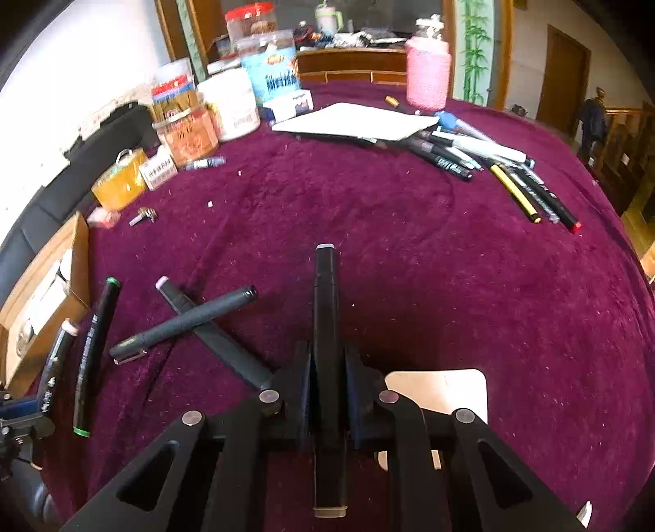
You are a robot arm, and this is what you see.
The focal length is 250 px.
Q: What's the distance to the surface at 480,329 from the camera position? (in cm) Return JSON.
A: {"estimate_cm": 13.1}
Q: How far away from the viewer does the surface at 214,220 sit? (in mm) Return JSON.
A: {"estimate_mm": 215}
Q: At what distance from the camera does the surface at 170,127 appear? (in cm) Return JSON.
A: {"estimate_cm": 24.4}
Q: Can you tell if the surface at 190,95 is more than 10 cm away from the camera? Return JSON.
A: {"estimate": true}
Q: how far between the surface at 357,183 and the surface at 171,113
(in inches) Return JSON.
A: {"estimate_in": 10.5}
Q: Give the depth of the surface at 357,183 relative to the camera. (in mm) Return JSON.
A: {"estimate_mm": 221}
